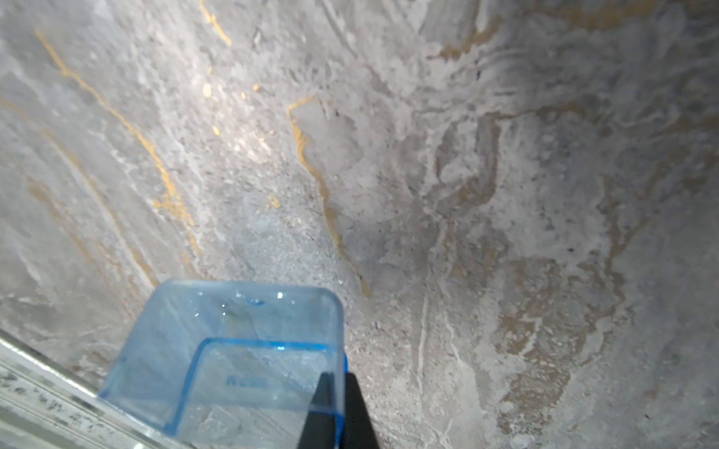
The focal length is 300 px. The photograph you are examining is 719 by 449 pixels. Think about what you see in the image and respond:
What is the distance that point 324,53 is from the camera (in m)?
0.070

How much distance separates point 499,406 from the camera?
0.158 meters

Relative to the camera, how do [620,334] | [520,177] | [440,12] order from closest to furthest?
[440,12] < [520,177] < [620,334]

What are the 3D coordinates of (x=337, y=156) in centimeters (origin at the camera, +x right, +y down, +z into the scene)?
(-0.6, -1.8, 8.4)

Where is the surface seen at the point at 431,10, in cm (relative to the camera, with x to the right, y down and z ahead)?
(1.5, -4.4, 6.7)

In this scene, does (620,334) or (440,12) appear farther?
(620,334)

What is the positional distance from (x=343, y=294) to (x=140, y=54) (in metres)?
0.089

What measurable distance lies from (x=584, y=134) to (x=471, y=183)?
1.18 inches

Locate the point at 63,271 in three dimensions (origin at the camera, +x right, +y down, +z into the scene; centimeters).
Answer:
(-10.7, 1.6, 10.2)

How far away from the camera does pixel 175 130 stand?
78 mm

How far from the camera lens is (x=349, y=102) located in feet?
0.251

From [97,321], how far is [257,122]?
0.109 metres

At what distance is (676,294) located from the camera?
11.8 cm

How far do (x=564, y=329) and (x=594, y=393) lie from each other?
0.053m

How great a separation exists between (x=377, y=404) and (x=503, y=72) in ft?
0.478

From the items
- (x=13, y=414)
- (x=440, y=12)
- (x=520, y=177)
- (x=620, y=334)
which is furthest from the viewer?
(x=13, y=414)

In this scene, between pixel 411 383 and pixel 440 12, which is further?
pixel 411 383

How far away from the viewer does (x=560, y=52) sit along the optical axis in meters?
0.073

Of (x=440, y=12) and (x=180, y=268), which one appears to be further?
(x=180, y=268)

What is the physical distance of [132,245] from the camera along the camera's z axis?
0.318ft

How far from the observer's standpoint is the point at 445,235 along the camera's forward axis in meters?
0.100

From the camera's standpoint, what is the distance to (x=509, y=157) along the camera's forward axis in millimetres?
86
